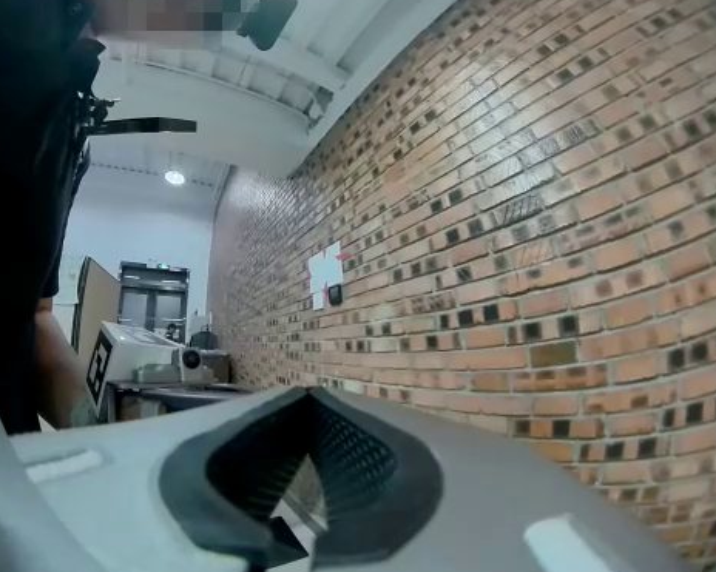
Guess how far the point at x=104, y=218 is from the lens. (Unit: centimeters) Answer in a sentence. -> The point at x=104, y=218 is at a depth of 351.5 cm.
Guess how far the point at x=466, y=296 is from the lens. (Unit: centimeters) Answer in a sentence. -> The point at x=466, y=296 is at a depth of 68.4 cm.
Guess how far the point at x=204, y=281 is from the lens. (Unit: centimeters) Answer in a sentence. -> The point at x=204, y=281 is at a depth of 497.1 cm.
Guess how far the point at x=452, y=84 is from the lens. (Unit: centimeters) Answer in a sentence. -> The point at x=452, y=84 is at a depth of 69.8 cm.
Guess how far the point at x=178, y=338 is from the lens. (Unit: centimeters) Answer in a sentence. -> The point at x=178, y=338 is at a depth of 436.4 cm.
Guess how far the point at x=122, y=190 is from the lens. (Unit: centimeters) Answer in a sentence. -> The point at x=122, y=190 is at a depth of 380.5 cm.
